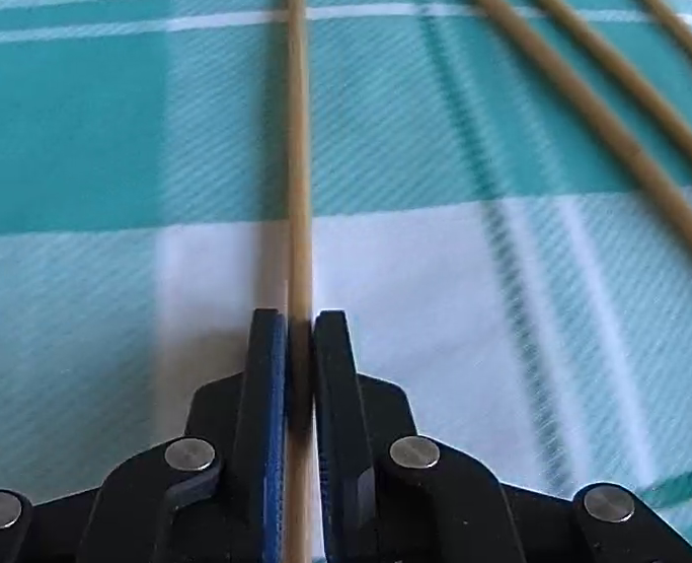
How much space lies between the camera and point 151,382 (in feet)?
0.406

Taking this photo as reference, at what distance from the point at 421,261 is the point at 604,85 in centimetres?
9.0

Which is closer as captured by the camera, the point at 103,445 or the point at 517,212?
the point at 103,445

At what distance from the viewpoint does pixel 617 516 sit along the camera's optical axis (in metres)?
0.069

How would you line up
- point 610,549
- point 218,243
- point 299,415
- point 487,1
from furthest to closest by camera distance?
point 487,1 > point 218,243 > point 299,415 > point 610,549

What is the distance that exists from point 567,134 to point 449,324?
0.070 meters

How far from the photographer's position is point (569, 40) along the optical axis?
18.5 cm

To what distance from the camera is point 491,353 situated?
13.3 centimetres

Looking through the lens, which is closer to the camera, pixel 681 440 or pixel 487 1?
pixel 681 440

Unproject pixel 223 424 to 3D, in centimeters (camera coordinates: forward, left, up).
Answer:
(9.0, 1.8, -2.1)

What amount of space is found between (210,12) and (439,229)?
0.098 m

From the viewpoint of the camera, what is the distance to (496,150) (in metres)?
0.160

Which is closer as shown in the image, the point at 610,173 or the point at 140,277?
the point at 140,277

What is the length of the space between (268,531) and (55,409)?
6.9 cm

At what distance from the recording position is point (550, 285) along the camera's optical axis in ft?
0.466

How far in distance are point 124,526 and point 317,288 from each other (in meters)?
0.080

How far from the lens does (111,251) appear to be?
13.6cm

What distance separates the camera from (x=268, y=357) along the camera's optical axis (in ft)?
0.337

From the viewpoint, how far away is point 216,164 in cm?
15.0

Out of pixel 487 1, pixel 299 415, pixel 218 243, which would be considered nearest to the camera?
pixel 299 415

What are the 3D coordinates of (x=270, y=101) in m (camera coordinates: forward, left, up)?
(0.161, 0.020, 0.047)

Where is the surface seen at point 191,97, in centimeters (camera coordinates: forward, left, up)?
(15.9, 4.1, 4.9)
